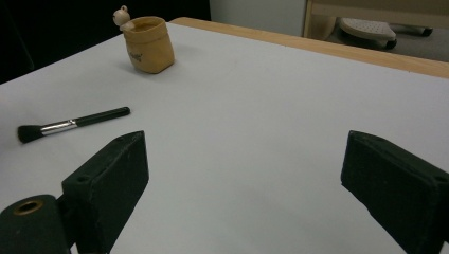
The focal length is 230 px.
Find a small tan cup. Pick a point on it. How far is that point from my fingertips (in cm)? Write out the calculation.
Where the fingertips would meet: at (242, 140), depth ≈ 11.2 cm
Small tan cup: at (148, 43), depth ≈ 37.8 cm
Forward = object depth - fingertip depth = 37.8 - 11.2 = 26.6 cm
Right of the fingertips ≈ -13.3 cm
Down from the fingertips ≈ -14.3 cm
Total distance = √(forward² + right² + down²) = √(26.6² + (-13.3)² + (-14.3)²) = 33.0 cm
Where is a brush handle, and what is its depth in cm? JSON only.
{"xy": [88, 120], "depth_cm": 32.1}
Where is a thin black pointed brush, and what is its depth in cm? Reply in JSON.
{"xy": [30, 132], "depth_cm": 30.9}
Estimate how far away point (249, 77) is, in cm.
37.3
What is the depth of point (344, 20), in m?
1.70
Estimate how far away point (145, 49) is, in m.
0.38
